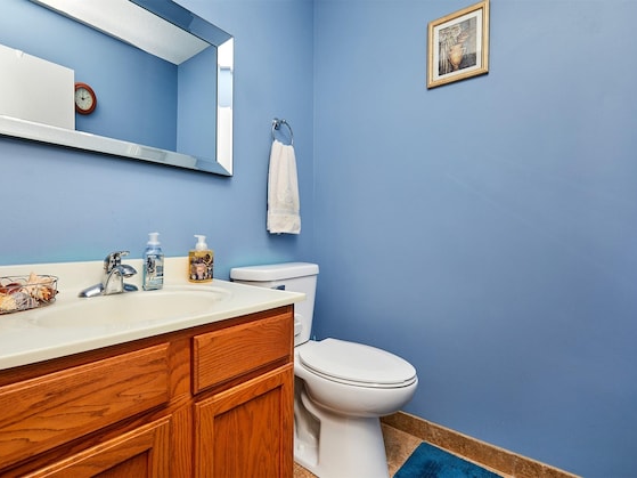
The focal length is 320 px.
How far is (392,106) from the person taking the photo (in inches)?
59.9

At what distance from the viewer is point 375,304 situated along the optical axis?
1.57 m

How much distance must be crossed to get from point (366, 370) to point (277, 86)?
4.36 feet

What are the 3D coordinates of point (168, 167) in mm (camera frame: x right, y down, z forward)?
(-539, -256, 1104)

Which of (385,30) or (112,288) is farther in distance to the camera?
(385,30)

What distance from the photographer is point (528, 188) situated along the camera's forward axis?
1207 mm

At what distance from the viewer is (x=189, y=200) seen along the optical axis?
1168mm

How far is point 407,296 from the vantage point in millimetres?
1472

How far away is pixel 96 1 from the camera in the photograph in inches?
36.8

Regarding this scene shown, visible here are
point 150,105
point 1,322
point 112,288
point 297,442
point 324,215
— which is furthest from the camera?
point 324,215

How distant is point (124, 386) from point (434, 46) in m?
1.62

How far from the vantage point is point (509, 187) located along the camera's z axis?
124cm

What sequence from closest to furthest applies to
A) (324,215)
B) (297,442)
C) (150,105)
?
1. (150,105)
2. (297,442)
3. (324,215)

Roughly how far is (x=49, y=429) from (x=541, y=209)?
57.4 inches

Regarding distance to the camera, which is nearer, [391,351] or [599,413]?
[599,413]

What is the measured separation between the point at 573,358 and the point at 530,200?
565 mm

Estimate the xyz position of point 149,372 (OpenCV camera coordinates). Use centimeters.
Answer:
(-31, 24, 56)

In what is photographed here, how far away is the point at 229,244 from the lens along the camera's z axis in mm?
1321

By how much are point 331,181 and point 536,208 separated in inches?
36.3

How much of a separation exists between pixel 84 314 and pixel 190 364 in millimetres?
357

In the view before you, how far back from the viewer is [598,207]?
110 cm

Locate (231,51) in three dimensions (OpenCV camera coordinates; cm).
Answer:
(-36, -78, 131)

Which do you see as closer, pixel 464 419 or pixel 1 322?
pixel 1 322
